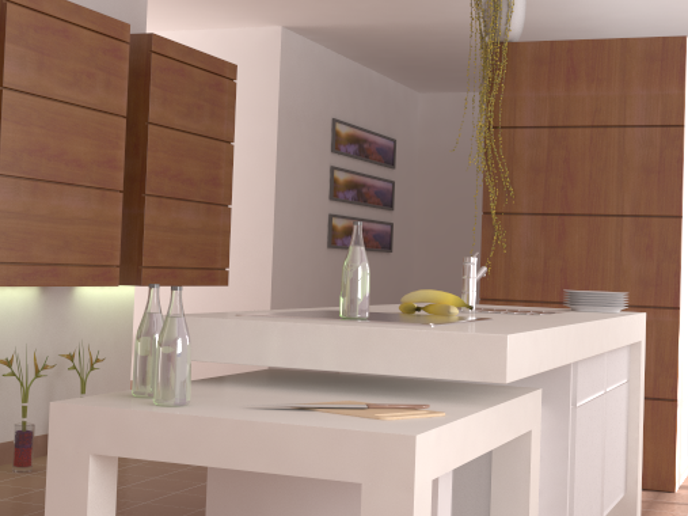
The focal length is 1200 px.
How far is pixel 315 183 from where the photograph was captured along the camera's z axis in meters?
8.52

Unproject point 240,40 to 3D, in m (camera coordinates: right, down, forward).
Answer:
(-0.69, -1.46, 8.00)

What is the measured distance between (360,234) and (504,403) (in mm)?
533

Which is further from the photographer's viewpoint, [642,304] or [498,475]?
[642,304]

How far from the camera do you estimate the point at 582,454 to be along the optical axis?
3.53 meters

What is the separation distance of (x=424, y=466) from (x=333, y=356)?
0.57m

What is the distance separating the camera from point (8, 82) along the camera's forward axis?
4663 millimetres

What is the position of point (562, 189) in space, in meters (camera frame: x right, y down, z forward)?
(0.99, -0.31, 5.47)

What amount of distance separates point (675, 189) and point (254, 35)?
3.57 metres

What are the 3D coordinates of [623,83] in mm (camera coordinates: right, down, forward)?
(1253, -783, 5383)

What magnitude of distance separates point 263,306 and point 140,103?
2494 millimetres

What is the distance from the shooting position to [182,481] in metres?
5.09

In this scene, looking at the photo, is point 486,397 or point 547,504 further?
point 547,504

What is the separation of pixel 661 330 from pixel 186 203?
237 cm

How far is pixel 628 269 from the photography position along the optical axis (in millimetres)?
5361

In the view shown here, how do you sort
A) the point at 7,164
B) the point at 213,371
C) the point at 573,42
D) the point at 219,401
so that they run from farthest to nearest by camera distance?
the point at 213,371 > the point at 573,42 > the point at 7,164 > the point at 219,401

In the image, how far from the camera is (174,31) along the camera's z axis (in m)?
8.19

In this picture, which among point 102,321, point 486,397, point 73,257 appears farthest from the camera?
point 102,321

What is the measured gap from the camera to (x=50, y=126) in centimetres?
493

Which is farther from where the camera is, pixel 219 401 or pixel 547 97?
pixel 547 97

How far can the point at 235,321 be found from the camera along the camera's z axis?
270cm

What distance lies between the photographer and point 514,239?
18.2 ft

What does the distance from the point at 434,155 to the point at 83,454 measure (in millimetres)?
8539
